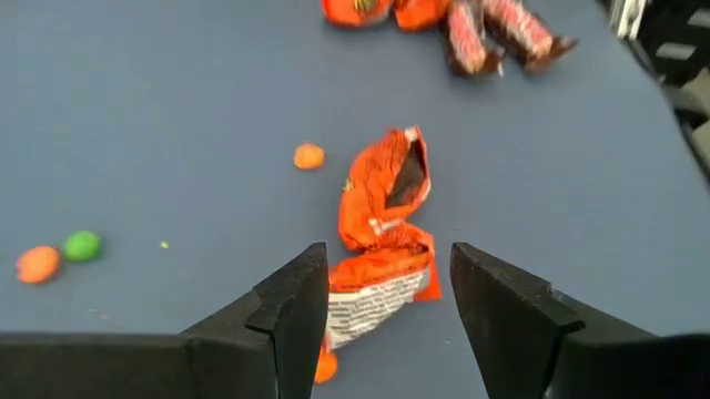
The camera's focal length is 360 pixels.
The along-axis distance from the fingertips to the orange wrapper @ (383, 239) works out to 0.06 metres.
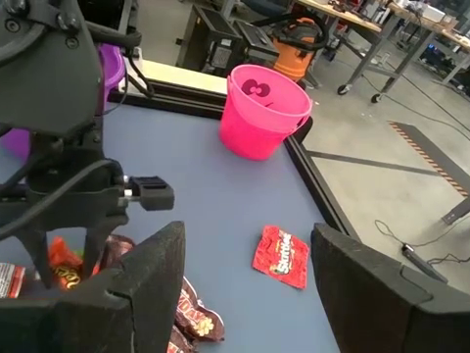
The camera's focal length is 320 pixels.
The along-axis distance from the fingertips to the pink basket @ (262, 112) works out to 0.39 metres.
